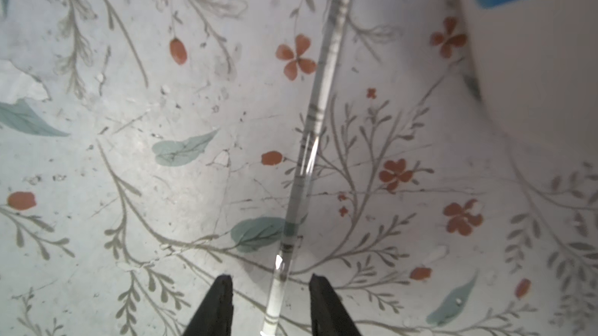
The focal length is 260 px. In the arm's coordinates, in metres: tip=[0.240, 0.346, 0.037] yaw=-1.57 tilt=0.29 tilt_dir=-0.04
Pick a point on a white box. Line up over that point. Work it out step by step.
White box: at (560, 62)
Where the gripper would land: (268, 264)
Error right in the picture ≈ 0.067 m
Error up in the picture ≈ 0.073 m
Picture right, in the arm's axes = (cos(yaw), sin(yaw)) = (cos(-1.57), sin(-1.57)) = (0.001, -1.000)
Picture up, in the arm's axes = (-sin(yaw), cos(yaw)) = (1.000, 0.001)
Move = error right * picture right + error up * picture up = 0.067 * (0.001, -1.000) + 0.073 * (1.000, 0.001) = (0.073, -0.067) m
Target = tip + move = (0.240, 0.346) + (0.073, -0.067) = (0.313, 0.279) m
Length of the move = sqrt(0.073^2 + (-0.067)^2) = 0.099 m
Lined up to begin with (within 0.02 m)? 0.099 >= 0.02, so no
